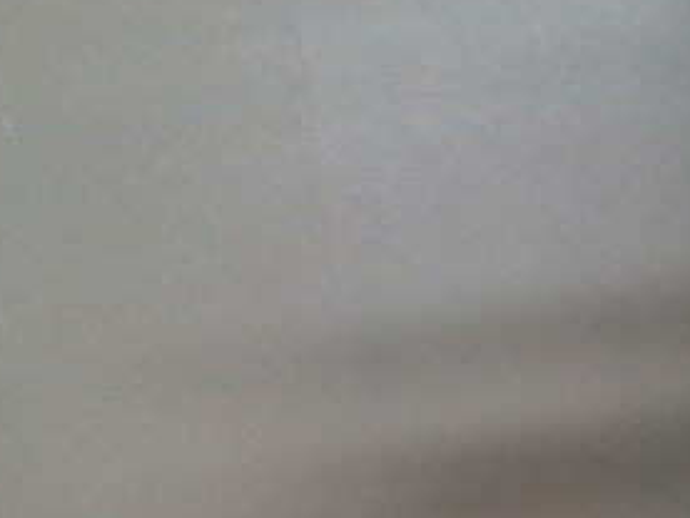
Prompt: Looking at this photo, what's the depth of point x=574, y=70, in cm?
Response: 47.8

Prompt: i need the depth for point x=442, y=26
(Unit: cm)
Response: 48.7

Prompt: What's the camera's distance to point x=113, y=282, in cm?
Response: 52.8

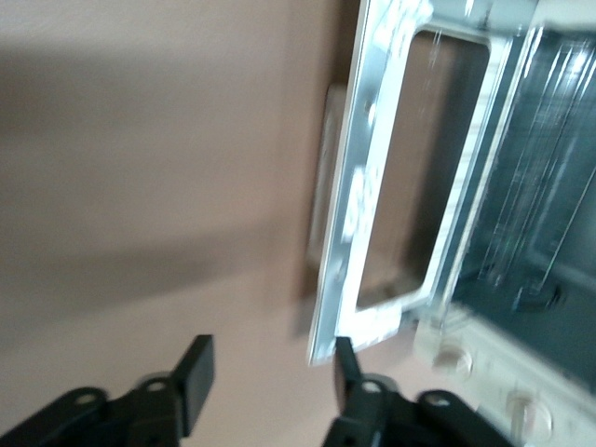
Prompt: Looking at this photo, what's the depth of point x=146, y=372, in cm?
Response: 25.3

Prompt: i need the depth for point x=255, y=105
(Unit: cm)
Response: 22.2

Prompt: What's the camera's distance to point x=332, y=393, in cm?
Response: 41.2

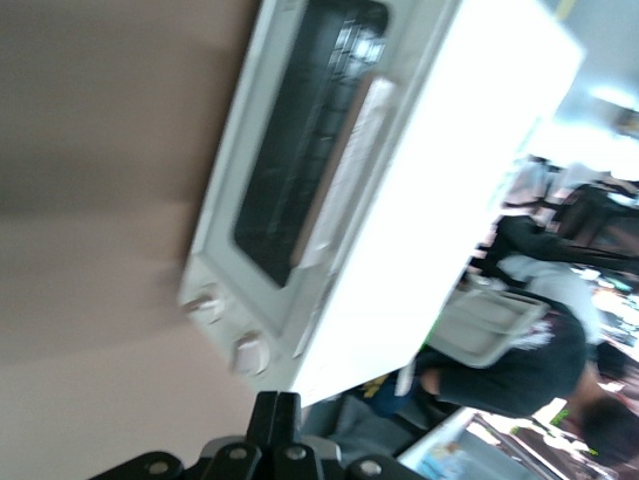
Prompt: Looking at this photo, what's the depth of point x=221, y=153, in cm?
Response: 42.7

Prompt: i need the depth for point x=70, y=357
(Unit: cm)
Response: 45.2

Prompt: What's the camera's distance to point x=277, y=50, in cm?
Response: 37.7

